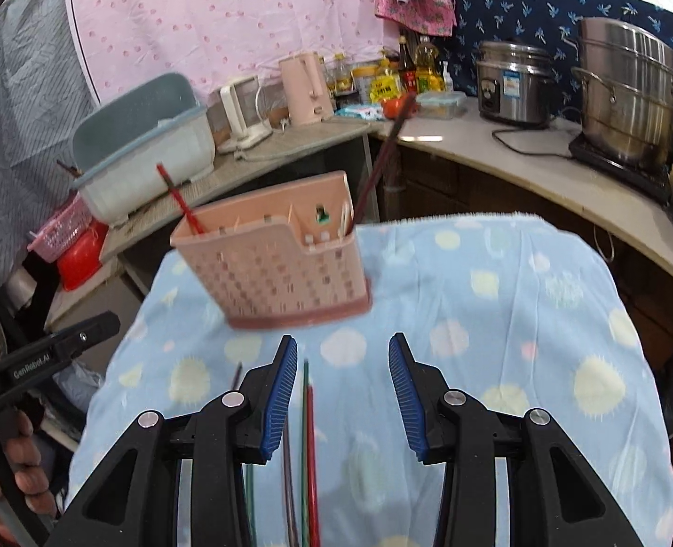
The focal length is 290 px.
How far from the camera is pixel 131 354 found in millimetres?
348

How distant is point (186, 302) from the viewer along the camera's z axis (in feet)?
1.324

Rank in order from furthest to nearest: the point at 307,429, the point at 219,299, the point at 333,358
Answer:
the point at 219,299 > the point at 333,358 > the point at 307,429

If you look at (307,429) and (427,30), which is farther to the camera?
(427,30)

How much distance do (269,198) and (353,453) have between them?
0.262 m

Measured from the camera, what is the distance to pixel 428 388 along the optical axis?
81mm

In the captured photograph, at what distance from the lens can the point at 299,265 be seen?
0.921 ft

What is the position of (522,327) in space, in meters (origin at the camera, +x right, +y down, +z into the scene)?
(0.193, 0.057, 0.257)

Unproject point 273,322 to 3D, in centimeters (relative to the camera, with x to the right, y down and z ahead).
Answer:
(-7.5, 5.9, 33.9)

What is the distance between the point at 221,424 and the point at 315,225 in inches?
10.65

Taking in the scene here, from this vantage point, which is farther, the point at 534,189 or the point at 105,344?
the point at 105,344

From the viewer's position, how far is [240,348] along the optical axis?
32.9 centimetres

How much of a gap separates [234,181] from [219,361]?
17.20 inches

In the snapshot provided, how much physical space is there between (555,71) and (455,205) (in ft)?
2.192

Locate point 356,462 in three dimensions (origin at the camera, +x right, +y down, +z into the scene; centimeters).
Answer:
(1.6, 16.2, 21.3)

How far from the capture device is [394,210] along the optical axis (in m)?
1.037

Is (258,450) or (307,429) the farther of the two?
(307,429)

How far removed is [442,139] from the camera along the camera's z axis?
0.635m

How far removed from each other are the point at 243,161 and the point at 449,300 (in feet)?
2.076

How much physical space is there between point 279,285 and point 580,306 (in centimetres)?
33.4

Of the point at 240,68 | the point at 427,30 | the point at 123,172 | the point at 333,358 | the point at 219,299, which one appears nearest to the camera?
the point at 333,358

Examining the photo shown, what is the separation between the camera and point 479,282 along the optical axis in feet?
1.003

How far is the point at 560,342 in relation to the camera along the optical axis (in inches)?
8.93
